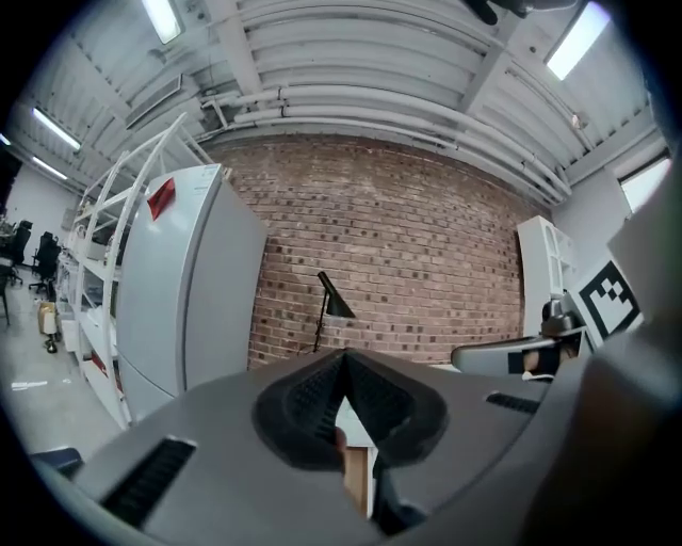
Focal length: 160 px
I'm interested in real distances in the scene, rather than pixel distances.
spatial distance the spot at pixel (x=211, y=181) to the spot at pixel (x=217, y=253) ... 10.4 inches
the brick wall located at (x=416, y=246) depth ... 39.5 inches
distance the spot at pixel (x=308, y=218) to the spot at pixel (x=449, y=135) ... 53.9 inches
